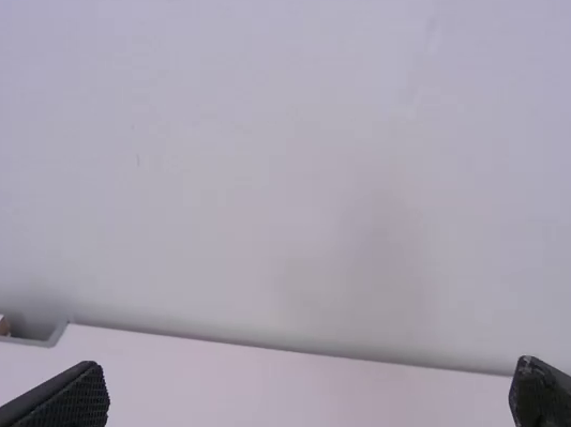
> Give the depth of the spot at pixel column 415, row 118 relative to the camera.
about 313 mm
> how far away is the spot at pixel column 372, row 409 from the spot at pixel column 24, row 359
about 346 mm
> Order the spot at pixel column 497, row 124 and the spot at pixel column 24, row 359 by distance to the camera: which is closest?
the spot at pixel column 497, row 124
> Relative to the spot at pixel column 438, row 179, how far back does the spot at pixel column 197, row 293 sit?
about 98 mm
> Find the distance between the spot at pixel column 372, row 409 and the camera.
about 410 mm
> Can you tell how far the spot at pixel column 220, row 93 is from the camera?
about 315 mm
> Give an estimate of the distance between the spot at pixel column 220, row 93 and the spot at pixel column 438, row 179.
about 185 mm
> Estimate, in the real 3D scene, the distance from the spot at pixel column 497, row 124 to the spot at pixel column 197, row 293.
about 319 mm
